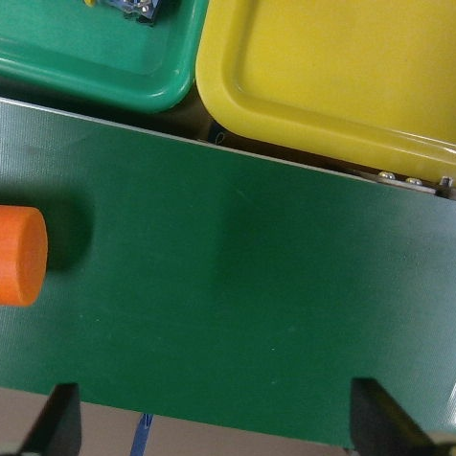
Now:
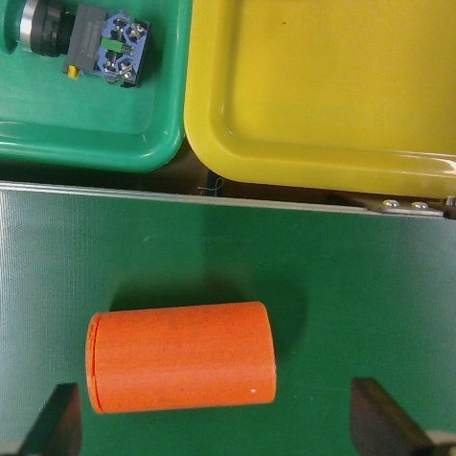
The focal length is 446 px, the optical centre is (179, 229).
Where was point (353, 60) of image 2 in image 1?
[371, 33]
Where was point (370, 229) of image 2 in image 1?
[364, 196]
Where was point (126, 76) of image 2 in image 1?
[144, 9]
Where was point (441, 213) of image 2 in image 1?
[433, 191]
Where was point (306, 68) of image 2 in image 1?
[323, 33]
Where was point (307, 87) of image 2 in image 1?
[321, 53]
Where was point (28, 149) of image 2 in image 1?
[32, 71]
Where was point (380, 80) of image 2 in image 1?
[393, 58]
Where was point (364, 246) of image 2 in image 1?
[355, 213]
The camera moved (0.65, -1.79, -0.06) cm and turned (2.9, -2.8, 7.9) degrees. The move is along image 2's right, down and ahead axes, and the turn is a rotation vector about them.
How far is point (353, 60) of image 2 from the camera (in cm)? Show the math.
Same point in image 1: (371, 33)
Lens distortion: small
Without the rotation = (371, 33) rotated by (-2.9, 2.8, -7.9) degrees = (365, 30)
Disparity in y = 30 - 60 = -30 px
Pixels from centre = 30 - 229 = -199 px
Depth = (focal length * move down - pixels from centre * move ahead) / disparity = (446 * (-1.79) - (-199) * (-0.06)) / (-30) = (-798.34 - 11.94) / (-30) = -810.28 / (-30) = 27.0 cm
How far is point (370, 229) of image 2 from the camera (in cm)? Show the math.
Same point in image 1: (364, 196)
Lens distortion: small
Without the rotation = (364, 196) rotated by (-2.9, 2.8, -7.9) degrees = (384, 191)
Disparity in y = 191 - 229 = -38 px
Pixels from centre = 191 - 229 = -38 px
Depth = (focal length * move down - pixels from centre * move ahead) / disparity = (446 * (-1.79) - (-38) * (-0.06)) / (-38) = (-798.34 - 2.28) / (-38) = -800.62 / (-38) = 21.1 cm
